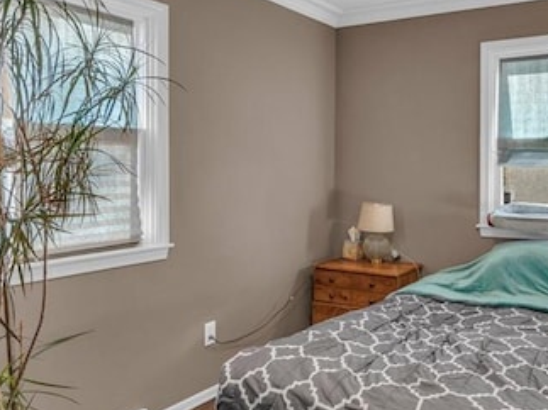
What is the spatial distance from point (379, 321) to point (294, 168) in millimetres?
1662

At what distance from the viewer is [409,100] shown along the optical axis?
4016 mm

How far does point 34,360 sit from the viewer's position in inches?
103

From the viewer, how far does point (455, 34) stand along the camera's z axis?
3.77 metres

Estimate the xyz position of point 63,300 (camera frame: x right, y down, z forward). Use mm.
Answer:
(-927, 430, 2715)

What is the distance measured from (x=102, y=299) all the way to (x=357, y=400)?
150 centimetres

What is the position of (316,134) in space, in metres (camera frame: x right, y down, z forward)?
(0.34, -0.55, 4.22)

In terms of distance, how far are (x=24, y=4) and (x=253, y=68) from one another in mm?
1849

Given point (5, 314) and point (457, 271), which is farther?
point (457, 271)

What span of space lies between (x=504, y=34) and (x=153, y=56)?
7.59 ft

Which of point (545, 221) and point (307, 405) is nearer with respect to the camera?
point (307, 405)

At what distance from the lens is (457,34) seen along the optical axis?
376cm

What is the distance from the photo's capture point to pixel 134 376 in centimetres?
304

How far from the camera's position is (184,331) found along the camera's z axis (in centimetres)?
329

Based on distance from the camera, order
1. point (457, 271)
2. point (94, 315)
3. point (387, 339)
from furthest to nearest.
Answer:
1. point (457, 271)
2. point (94, 315)
3. point (387, 339)

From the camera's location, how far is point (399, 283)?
3.68m

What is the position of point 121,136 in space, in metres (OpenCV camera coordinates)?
(-0.76, -0.36, 2.99)

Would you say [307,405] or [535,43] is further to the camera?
[535,43]

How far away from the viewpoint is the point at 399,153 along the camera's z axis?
4.07m

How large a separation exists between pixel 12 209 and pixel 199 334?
4.38ft

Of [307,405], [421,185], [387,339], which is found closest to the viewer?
[307,405]

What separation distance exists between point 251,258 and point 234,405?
1.62 metres

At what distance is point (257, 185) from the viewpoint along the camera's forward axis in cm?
372
